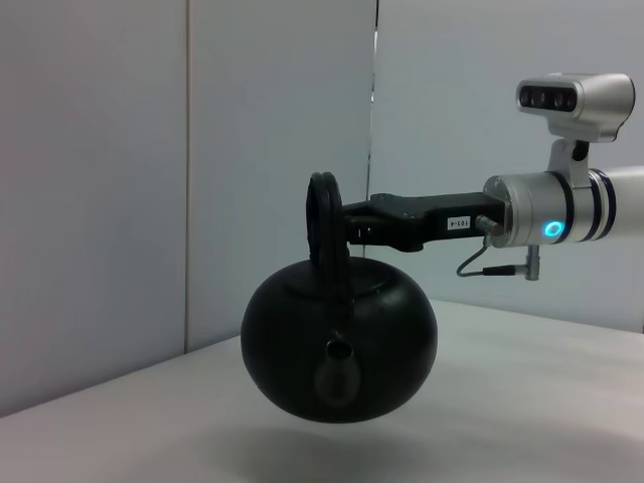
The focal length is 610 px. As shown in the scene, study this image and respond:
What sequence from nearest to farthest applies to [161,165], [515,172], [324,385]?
[324,385], [161,165], [515,172]

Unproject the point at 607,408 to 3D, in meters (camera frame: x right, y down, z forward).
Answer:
(0.255, 0.143, 0.540)

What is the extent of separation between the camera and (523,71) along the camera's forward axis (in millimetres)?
826

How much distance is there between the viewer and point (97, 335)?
55.3 cm

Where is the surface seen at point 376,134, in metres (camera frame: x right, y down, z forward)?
(0.095, -0.169, 0.942)

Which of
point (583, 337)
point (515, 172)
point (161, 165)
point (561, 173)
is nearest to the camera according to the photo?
point (561, 173)

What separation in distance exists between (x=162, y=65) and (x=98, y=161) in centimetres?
11.5

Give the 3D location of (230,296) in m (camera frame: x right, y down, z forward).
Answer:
(-0.097, 0.060, 0.702)

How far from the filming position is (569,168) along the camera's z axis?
1.454 ft

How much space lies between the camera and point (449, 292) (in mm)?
920

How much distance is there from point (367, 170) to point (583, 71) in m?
0.323

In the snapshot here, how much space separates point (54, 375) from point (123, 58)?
278mm

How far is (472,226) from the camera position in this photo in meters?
0.443

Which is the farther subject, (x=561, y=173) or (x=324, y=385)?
(x=561, y=173)

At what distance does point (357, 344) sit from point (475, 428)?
194 millimetres

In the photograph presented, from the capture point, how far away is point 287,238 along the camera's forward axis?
30.84 inches

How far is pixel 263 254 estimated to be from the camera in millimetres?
745

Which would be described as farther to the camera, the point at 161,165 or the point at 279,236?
the point at 279,236

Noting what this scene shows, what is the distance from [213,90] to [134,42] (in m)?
0.108

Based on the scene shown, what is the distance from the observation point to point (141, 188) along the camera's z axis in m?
0.572

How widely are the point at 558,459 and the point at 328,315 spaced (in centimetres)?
21.9

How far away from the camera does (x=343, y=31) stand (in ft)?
2.762

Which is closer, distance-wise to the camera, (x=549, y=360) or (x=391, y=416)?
(x=391, y=416)
